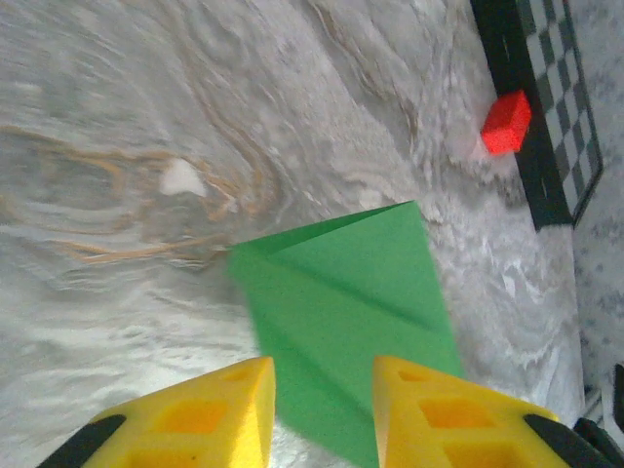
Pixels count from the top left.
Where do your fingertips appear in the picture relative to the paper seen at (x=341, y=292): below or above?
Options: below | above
below

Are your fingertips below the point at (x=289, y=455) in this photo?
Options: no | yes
no

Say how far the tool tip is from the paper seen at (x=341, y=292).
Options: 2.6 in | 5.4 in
2.6 in

